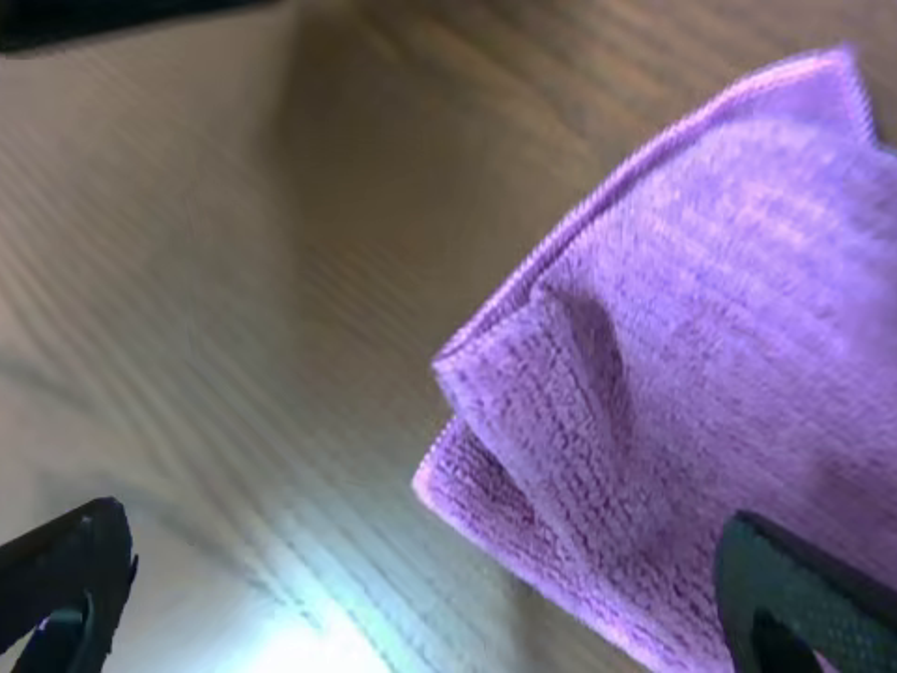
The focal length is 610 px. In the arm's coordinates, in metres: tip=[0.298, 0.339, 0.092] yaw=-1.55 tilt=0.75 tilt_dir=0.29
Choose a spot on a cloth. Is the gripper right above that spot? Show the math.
Cloth: pixel (645, 361)
Where the gripper would land: (489, 537)
Error right in the image: about 0.047 m
Error up in the image: about 0.048 m
Image right, in the arm's axes = (cos(yaw), sin(yaw)) = (cos(-1.55), sin(-1.55)) = (0.021, -1.000)
Image up, in the arm's axes = (-sin(yaw), cos(yaw)) = (1.000, 0.021)
Move = error right * image right + error up * image up = 0.047 * (0.021, -1.000) + 0.048 * (1.000, 0.021) = (0.049, -0.046) m
Goal = tip + move = (0.298, 0.339) + (0.049, -0.046) = (0.347, 0.293) m
Distance to move = sqrt(0.049^2 + (-0.046)^2) = 0.067 m
Lined up (within 0.02 m)? 0.067 >= 0.02, so no
